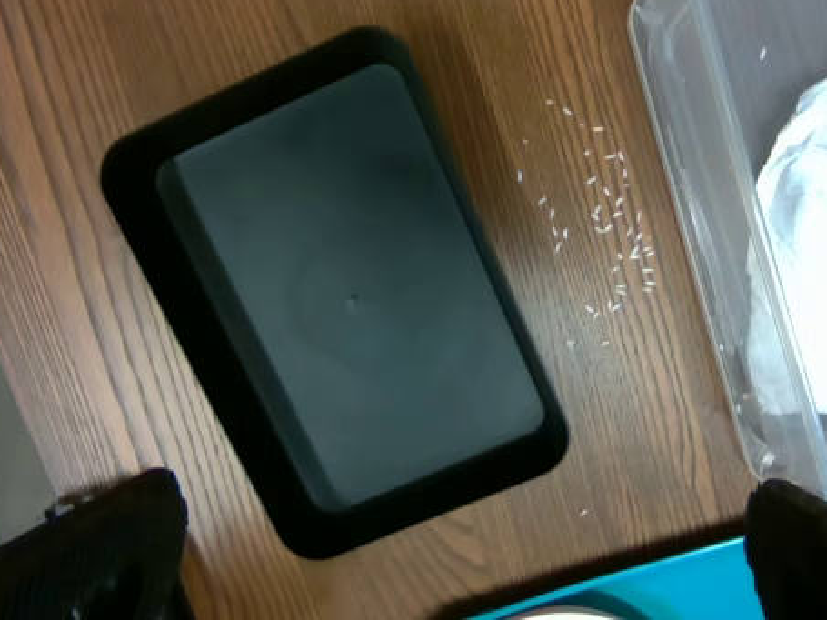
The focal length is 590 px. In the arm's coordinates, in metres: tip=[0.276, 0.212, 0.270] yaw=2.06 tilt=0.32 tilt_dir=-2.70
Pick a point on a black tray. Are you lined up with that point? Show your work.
Black tray: pixel (288, 199)
Going straight down, the gripper lands at: (460, 288)
Offset right in the image ≈ -0.106 m
Offset up in the image ≈ 0.054 m
Image right, in the arm's axes = (cos(yaw), sin(yaw)) = (cos(2.06), sin(2.06)) = (-0.470, 0.883)
Image up, in the arm's axes = (-sin(yaw), cos(yaw)) = (-0.883, -0.470)
Move = offset right × image right + offset up × image up = -0.106 × (-0.470, 0.883) + 0.054 × (-0.883, -0.470) = (0.002, -0.119) m
Goal = tip + move = (0.276, 0.212) + (0.002, -0.119) = (0.278, 0.093) m
Distance to move = √(0.002² + (-0.119)²) = 0.119 m
Lined up (within 0.02 m)? 0.119 ≥ 0.02, so no
